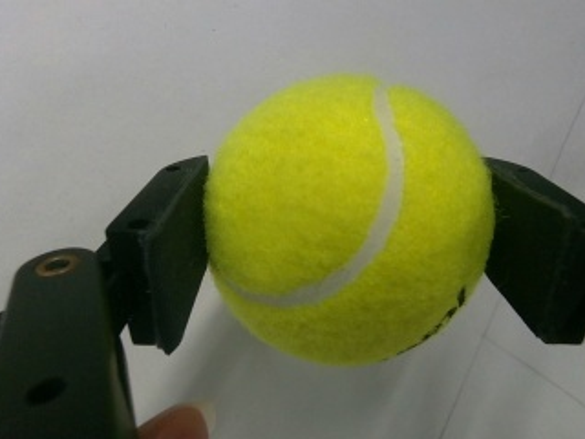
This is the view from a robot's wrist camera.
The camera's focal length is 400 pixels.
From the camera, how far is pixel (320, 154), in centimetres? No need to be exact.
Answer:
Approximately 8 cm
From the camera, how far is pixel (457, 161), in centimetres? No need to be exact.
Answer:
Approximately 8 cm
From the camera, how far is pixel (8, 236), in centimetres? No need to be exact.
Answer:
Approximately 14 cm
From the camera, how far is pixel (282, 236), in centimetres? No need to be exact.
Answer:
Approximately 8 cm
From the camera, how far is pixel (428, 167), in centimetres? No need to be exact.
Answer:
Approximately 8 cm
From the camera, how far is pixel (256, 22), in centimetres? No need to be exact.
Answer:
Approximately 20 cm
